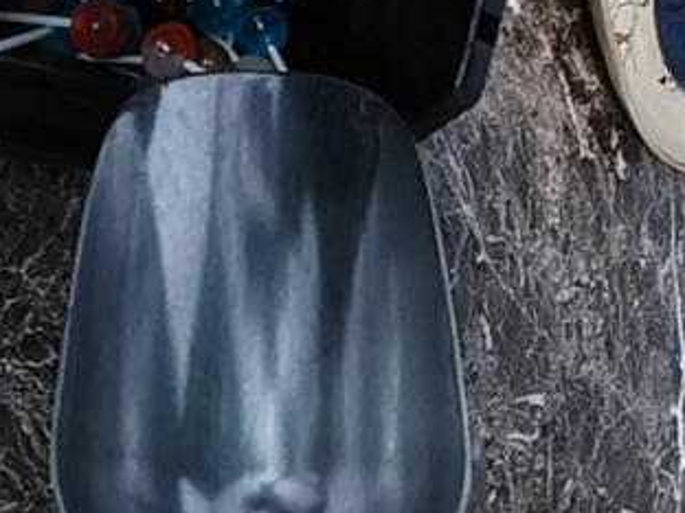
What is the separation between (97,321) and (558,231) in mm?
259

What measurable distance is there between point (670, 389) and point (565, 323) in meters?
0.14

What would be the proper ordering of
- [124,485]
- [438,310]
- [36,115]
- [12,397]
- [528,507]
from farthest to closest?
[528,507]
[12,397]
[36,115]
[438,310]
[124,485]

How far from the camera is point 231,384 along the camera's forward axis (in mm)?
106

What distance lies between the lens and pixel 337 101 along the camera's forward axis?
127mm

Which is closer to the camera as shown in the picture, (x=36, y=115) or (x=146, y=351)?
(x=146, y=351)

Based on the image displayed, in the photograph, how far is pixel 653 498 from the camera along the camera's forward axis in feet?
1.40

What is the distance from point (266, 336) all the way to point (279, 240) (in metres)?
0.02

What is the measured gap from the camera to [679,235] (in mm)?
417

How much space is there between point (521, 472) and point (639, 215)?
0.15 metres

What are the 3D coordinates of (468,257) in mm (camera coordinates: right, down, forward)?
(49, 0, 288)

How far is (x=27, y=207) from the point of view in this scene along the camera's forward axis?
17.8 centimetres

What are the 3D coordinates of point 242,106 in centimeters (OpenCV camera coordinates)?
(-1.6, -2.5, 12.2)

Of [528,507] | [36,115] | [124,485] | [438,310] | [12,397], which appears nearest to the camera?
[124,485]

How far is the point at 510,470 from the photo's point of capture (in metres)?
0.32

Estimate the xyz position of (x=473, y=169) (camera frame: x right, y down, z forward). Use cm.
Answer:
(5.1, -3.4, 28.8)

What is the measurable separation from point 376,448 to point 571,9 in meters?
0.29

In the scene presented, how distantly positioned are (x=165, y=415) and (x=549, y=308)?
0.25m

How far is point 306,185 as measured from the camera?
4.72 inches

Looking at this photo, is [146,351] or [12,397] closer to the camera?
[146,351]

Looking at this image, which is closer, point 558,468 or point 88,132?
point 88,132

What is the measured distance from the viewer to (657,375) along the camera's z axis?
40.8 centimetres

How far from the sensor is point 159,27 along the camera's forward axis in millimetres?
179
